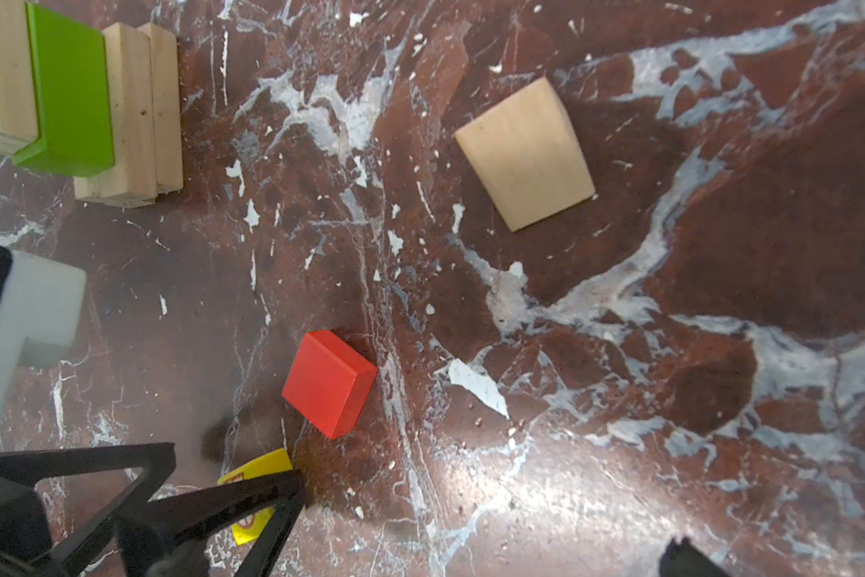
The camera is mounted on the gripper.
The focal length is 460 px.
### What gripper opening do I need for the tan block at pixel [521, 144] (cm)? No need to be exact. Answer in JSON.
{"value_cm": 3}

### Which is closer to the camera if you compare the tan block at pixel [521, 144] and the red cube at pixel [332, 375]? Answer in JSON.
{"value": "tan block"}

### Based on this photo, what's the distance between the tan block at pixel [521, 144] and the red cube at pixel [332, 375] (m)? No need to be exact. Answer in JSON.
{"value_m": 0.11}

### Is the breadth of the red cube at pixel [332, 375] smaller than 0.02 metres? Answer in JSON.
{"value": false}

